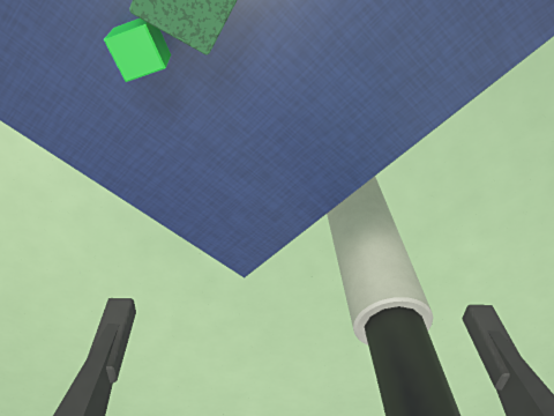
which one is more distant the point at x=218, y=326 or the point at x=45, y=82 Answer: the point at x=218, y=326
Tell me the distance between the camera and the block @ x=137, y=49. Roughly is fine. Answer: about 1ft
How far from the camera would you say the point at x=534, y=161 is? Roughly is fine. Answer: about 5ft
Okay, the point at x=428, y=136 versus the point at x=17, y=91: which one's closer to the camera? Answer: the point at x=17, y=91
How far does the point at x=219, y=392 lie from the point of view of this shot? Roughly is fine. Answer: about 7ft
